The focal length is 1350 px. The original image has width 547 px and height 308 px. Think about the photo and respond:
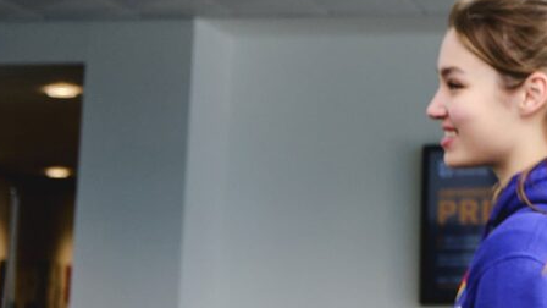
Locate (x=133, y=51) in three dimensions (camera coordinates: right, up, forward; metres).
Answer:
(-0.83, 0.60, 7.96)

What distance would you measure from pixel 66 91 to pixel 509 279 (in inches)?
301

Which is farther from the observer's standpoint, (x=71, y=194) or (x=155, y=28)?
(x=71, y=194)

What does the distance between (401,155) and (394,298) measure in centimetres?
85

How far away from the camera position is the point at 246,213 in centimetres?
831

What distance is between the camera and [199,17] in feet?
25.9

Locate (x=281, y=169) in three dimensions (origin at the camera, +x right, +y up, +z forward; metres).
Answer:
(0.05, -0.09, 8.31)

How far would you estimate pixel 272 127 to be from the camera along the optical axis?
8351 mm

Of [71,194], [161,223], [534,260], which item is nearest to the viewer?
[534,260]

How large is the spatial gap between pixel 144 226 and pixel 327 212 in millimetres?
1144

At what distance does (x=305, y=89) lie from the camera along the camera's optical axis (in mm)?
8329

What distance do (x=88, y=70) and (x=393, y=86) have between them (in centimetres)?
183

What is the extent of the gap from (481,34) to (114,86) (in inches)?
252

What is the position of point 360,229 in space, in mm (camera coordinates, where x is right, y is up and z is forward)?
(519, -449, 8100)

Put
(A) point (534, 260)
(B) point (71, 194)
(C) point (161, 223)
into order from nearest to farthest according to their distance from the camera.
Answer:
(A) point (534, 260)
(C) point (161, 223)
(B) point (71, 194)

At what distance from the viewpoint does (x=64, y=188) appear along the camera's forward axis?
13.8 meters

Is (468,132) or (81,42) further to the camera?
(81,42)

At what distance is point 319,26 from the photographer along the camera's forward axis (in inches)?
318

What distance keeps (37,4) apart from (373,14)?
6.27 feet

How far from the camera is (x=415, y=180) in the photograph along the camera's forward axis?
8.03m

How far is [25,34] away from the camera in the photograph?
26.7 feet

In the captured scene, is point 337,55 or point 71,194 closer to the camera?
point 337,55

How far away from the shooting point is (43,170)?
43.6ft
